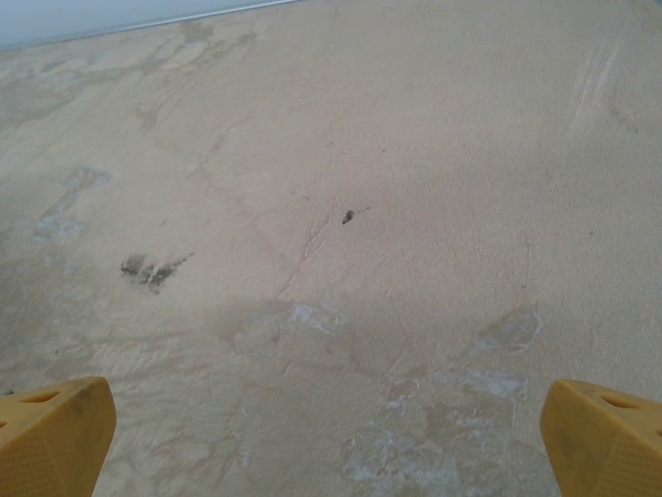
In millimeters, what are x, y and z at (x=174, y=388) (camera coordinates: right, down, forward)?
(-61, 54, 165)

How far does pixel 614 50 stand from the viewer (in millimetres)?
260

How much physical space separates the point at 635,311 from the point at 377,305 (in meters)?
0.10

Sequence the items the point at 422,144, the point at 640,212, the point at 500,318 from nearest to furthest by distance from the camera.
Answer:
1. the point at 500,318
2. the point at 640,212
3. the point at 422,144

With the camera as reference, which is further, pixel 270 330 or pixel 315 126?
pixel 315 126

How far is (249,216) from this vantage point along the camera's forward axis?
0.21 metres

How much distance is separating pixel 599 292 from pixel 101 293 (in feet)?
0.70

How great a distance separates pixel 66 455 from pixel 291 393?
87 millimetres

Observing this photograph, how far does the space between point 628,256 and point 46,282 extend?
0.866 ft

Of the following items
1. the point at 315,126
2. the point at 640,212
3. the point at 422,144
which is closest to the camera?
the point at 640,212

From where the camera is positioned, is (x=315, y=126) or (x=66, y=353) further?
(x=315, y=126)

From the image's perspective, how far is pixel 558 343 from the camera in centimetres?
15.7

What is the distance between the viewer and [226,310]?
18.3 cm

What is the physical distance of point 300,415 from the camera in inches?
6.02

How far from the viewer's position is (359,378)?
158mm

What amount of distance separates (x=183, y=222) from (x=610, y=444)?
196mm

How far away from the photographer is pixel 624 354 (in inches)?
5.96

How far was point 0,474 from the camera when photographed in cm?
6.4

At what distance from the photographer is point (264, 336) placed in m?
0.17

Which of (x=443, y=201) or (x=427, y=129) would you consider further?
(x=427, y=129)

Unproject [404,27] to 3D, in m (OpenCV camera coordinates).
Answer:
(0.054, -0.161, 0.309)

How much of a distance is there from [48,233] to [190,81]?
14.4 centimetres

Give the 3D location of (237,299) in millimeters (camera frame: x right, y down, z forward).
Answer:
(-41, 22, 186)
